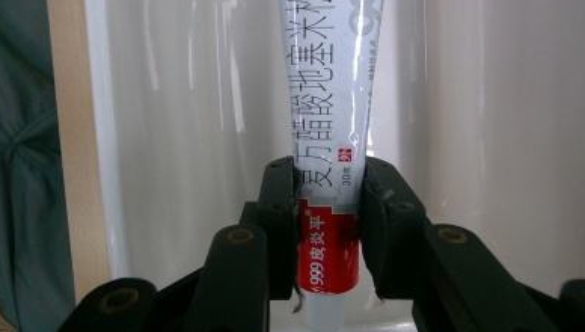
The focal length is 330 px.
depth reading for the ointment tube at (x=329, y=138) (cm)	9
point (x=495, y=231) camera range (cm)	24
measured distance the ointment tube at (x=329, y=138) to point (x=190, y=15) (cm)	19
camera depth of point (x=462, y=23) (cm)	23
